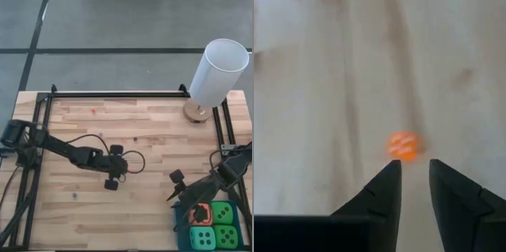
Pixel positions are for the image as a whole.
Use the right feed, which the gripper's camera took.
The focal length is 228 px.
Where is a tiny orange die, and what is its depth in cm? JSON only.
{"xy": [404, 146], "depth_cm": 13.9}
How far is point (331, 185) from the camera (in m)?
0.145
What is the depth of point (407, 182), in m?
0.135
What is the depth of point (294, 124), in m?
0.164
